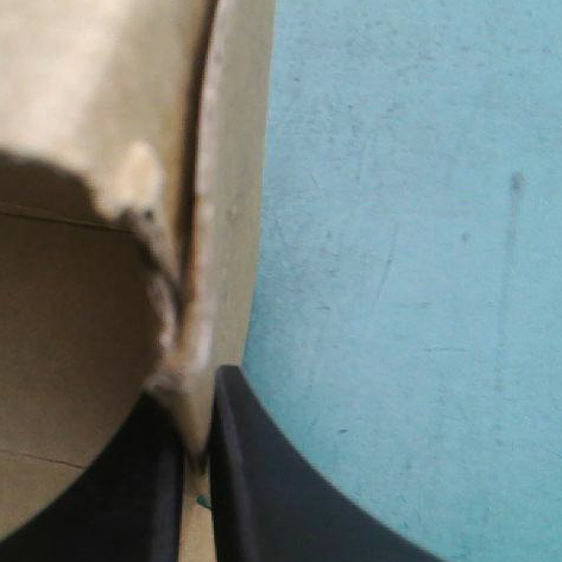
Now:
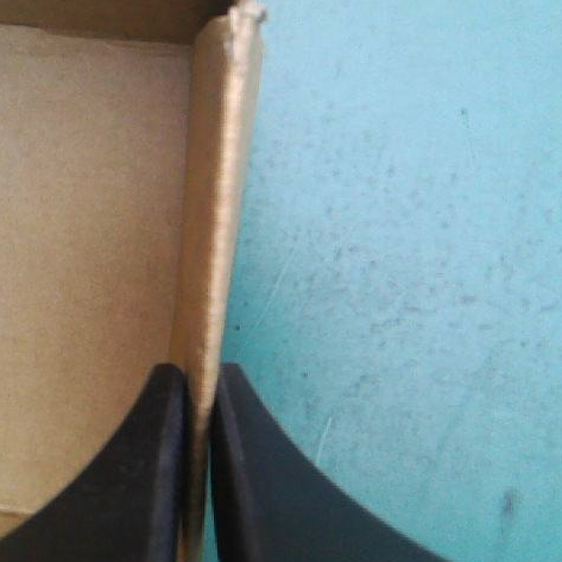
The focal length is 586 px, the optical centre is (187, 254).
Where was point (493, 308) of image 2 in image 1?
[479, 51]
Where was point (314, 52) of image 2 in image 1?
out of view
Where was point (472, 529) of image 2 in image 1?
[490, 202]
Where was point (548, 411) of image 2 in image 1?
[531, 115]
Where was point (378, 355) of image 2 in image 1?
[401, 88]
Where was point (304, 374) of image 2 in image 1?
[349, 106]
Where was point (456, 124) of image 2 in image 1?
out of view
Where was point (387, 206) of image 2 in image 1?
out of view
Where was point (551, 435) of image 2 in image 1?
[537, 131]
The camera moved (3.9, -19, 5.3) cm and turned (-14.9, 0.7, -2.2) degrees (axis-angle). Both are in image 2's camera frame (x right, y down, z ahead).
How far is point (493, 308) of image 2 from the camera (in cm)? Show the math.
In image 1: (479, 51)
Lens distortion: small
Corrected for the turn = (479, 51) rotated by (14.9, -0.7, 2.2) degrees = (521, -126)
Parallax in y = -126 − 308 = -434 px
Pixels from centre = -126 − 254 = -380 px
Depth = (focal length × move down − pixels from centre × move ahead) / parallax = (586 × (-19) − (-380) × 5.3) / (-434) = (-11134 − (-2014)) / (-434) = -9120 / (-434) = 21.0 cm
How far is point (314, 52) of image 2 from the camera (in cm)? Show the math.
In image 1: out of view, so can't triangulate
Depth ≈ 21.4 cm
